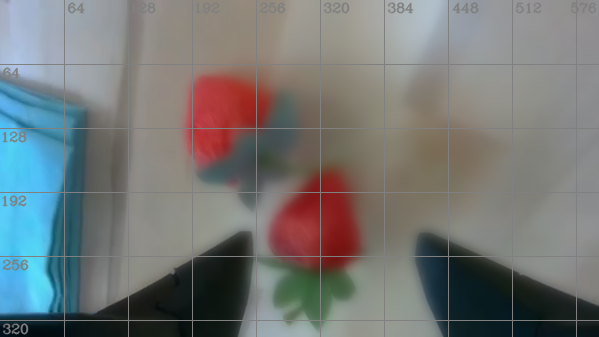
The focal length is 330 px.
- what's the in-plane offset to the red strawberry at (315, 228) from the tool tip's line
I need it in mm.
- left: 7 millimeters, up: 5 millimeters
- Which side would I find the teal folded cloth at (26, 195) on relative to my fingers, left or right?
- left
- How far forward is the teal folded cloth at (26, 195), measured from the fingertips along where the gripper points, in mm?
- 25 millimeters
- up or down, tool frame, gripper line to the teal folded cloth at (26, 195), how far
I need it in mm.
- up: 8 millimeters
